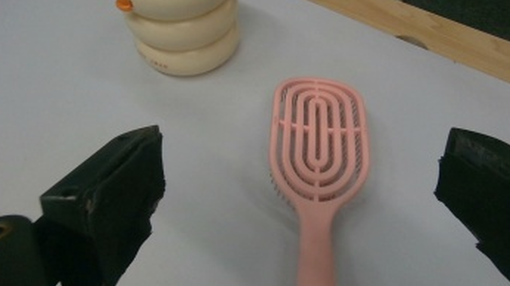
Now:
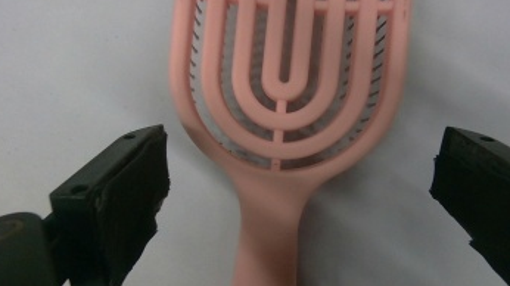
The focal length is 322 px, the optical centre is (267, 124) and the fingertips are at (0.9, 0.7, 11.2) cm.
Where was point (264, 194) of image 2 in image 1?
[311, 214]
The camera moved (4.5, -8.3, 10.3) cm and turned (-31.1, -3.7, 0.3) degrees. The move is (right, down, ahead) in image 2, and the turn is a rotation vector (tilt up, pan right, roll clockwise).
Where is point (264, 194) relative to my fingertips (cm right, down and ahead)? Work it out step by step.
Match in image 1: (311, 214)
Lens distortion: small
Corrected for the turn = (311, 214) rotated by (31.1, 3.7, -0.3) degrees = (333, 34)
Disparity in y = 34 - 194 = -160 px
Pixels from centre = 34 - 124 = -90 px
Depth = (focal length · move down - pixels from centre · move ahead) / disparity = (322 · (-8.3) - (-90) · 10.3) / (-160) = (-2672.6 - (-927)) / (-160) = -1745.6 / (-160) = 10.9 cm
Right of the camera = (x - centre x) · depth / focal length = (264 - 267) · 10.9 / 322 = -0.1 cm
Down from the camera = (y - centre y) · depth / focal length = (194 - 124) · 10.9 / 322 = 2.4 cm
Offset = (right, down, depth) - fingertips = (-0.1, 2.4, 10.9) - (0.9, 0.7, 11.2) = (-1.0, 1.7, -0.3) cm
Would the fingertips close on that exact spot? maybe
